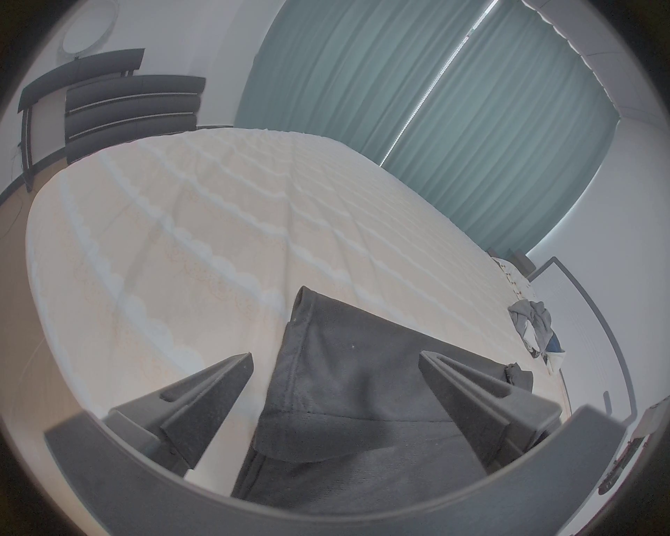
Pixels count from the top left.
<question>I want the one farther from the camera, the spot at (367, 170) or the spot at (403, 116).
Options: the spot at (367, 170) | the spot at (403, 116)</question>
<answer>the spot at (403, 116)</answer>
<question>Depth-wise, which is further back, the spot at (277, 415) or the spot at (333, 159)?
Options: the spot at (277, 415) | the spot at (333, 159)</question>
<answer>the spot at (333, 159)</answer>
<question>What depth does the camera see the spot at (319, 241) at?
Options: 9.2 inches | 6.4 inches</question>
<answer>9.2 inches</answer>
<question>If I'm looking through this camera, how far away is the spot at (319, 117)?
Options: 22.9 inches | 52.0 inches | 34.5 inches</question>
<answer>52.0 inches</answer>
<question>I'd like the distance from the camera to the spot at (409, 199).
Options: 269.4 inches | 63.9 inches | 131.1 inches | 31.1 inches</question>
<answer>31.1 inches</answer>
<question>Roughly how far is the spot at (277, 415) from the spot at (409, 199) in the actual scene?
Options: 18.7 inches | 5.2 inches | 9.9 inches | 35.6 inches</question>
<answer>35.6 inches</answer>
